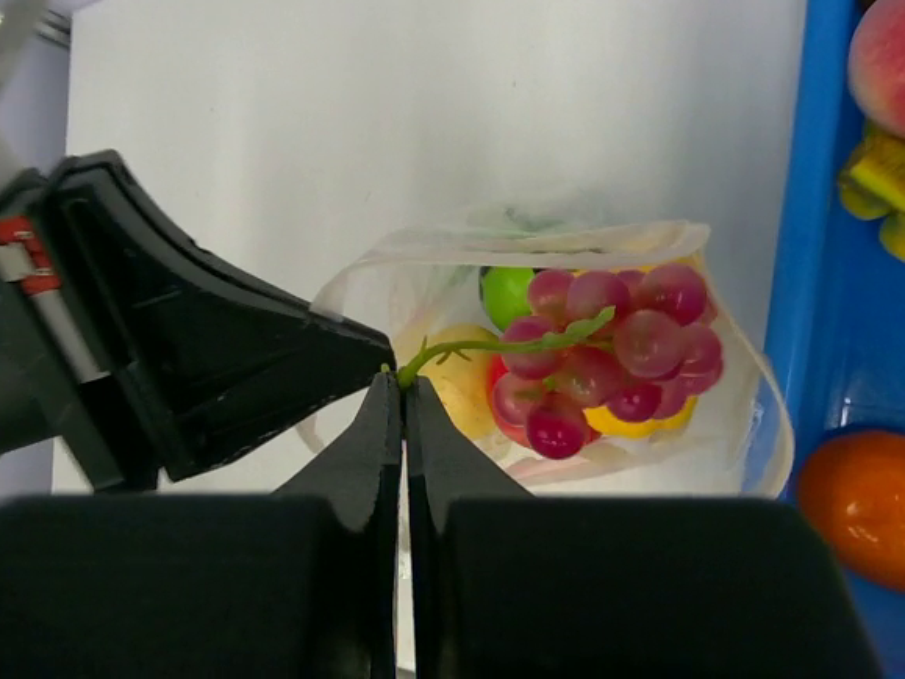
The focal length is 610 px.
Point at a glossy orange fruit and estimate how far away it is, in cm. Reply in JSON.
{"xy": [851, 484], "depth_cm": 31.9}
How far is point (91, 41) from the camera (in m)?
0.768
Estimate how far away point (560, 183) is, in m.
0.459
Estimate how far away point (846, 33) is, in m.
0.273
